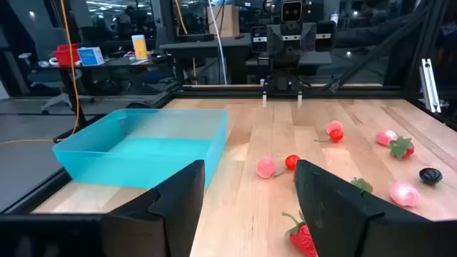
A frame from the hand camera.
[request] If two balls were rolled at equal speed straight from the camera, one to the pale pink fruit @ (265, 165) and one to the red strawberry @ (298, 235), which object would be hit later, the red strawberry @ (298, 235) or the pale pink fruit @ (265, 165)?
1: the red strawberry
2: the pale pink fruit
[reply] 2: the pale pink fruit
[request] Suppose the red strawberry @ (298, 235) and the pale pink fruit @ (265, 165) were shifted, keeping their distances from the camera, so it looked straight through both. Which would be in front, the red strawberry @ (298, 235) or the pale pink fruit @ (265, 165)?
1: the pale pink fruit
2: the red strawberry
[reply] 2: the red strawberry
